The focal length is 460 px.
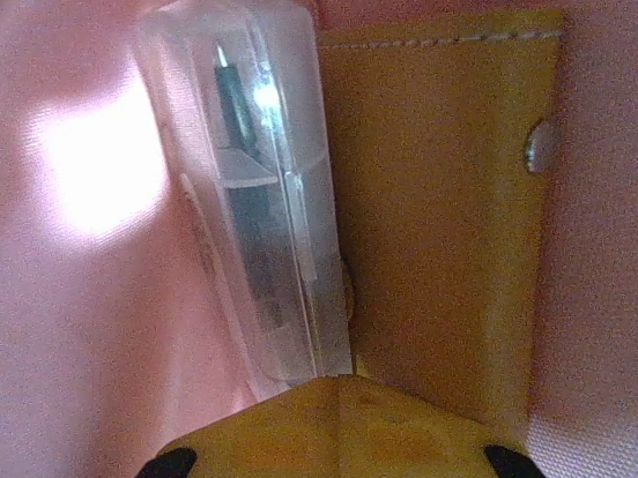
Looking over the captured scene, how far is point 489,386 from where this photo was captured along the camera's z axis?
7.5 centimetres

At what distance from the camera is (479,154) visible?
65 mm

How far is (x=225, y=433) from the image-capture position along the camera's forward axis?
69mm

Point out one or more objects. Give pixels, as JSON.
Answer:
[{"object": "flat orange-tan case", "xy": [444, 207]}, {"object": "clear packet", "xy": [260, 183]}]

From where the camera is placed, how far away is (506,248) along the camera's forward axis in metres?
0.069

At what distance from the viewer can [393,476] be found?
58 millimetres

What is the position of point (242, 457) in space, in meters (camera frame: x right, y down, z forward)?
(-0.010, 0.030, 0.062)

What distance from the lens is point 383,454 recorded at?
0.204 feet

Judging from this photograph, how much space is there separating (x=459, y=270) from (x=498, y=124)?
0.90 inches

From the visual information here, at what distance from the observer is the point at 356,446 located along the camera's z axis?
0.064m

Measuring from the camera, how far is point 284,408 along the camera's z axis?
0.250 feet

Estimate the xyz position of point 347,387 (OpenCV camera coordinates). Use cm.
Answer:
(0.5, 2.7, 8.3)

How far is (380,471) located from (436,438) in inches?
0.50

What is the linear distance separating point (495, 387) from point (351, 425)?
0.083 ft
